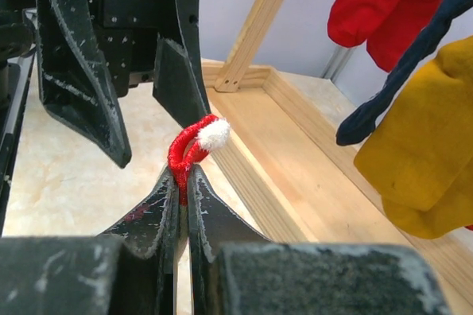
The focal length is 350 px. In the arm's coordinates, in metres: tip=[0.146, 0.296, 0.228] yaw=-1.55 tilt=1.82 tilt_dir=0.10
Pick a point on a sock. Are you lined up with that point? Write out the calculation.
Sock: pixel (190, 146)
Spot straight below the gripper: (185, 173)
Offset right in the picture ~ -0.001 m
Offset up in the picture ~ 0.009 m
Picture right, in the arm's axes = (cos(yaw), sin(yaw)) = (cos(-1.55), sin(-1.55)) = (0.021, -1.000)
Picture up, in the arm's axes = (-sin(yaw), cos(yaw)) = (1.000, 0.021)
Move = offset right * picture right + offset up * picture up = -0.001 * (0.021, -1.000) + 0.009 * (1.000, 0.021) = (0.009, 0.001) m
New position = tip + move = (0.146, 0.296) + (0.009, 0.001) = (0.155, 0.297) m
Distance to move = sqrt(0.009**2 + 0.001**2) = 0.009 m
Lined up (within 0.02 m)? 0.009 < 0.02, so yes
